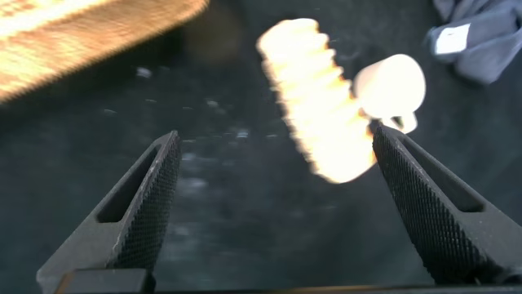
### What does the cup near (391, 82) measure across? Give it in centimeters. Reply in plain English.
To fit around the cup near (391, 82), the fingers should spread 6.6 cm.

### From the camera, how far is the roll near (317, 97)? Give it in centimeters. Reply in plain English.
From where the picture was taken, the roll near (317, 97) is about 21.7 cm away.

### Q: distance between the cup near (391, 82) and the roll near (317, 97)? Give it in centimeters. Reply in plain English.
Going straight from the cup near (391, 82) to the roll near (317, 97) covers 8.1 cm.

